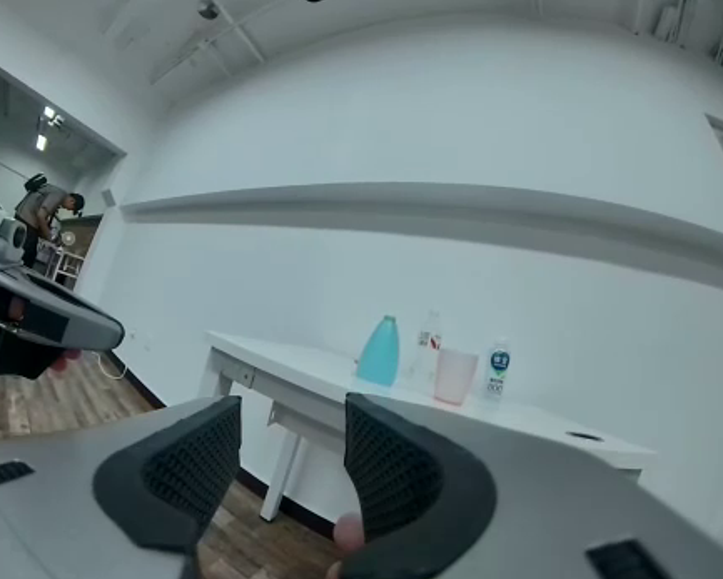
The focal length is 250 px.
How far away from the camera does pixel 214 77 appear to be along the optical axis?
1.702 m

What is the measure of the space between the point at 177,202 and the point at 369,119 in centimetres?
144.6

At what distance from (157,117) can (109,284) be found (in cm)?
194.4

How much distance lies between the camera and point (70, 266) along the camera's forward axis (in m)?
1.513

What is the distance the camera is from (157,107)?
1766 mm

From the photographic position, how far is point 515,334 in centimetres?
88.5

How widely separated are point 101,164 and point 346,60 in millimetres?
3642

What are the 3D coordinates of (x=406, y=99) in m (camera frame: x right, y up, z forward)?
(0.269, 0.931, 1.081)

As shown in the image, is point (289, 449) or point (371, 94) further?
point (371, 94)

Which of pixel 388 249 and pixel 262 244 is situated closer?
pixel 388 249

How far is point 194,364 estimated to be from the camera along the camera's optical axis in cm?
116.0

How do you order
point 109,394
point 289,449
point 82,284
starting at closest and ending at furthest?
point 289,449 → point 109,394 → point 82,284

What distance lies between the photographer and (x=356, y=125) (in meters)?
1.107

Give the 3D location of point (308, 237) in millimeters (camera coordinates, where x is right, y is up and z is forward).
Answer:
(-255, 253, 1185)

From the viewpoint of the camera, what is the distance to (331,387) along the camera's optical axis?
1.228 feet

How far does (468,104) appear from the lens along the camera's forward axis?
991 mm

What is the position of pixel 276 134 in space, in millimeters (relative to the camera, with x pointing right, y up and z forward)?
(-459, 910, 1243)

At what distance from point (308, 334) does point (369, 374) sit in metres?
0.615

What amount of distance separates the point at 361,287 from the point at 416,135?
0.710 meters

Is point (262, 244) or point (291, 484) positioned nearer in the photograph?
point (291, 484)

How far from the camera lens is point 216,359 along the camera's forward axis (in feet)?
1.502

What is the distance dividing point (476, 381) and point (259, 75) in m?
2.461

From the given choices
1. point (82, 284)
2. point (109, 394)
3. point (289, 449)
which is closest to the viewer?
point (289, 449)
